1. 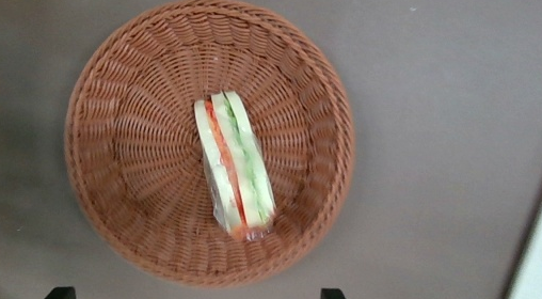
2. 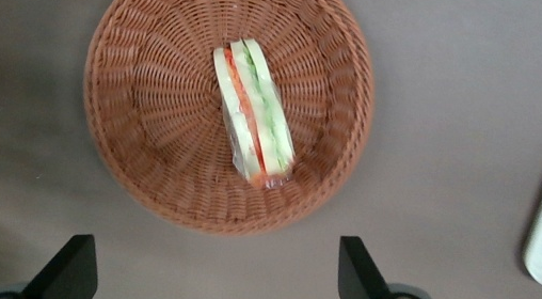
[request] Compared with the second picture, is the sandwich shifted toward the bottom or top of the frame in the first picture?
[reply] bottom
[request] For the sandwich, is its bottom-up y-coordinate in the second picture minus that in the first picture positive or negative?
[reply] positive
